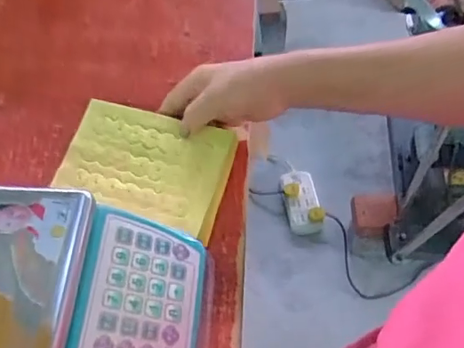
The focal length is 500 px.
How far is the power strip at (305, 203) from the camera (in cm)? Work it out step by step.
Edge pixels: (293, 170), (308, 235)
Physical span ≈ 20.4 cm
Span in pixels = √((308 − 293)² + (235 − 170)²) = 67 px
Distance = focal length × physical span ÷ span in pixels = 500 × 20.4 ÷ 67 = 152.2 cm
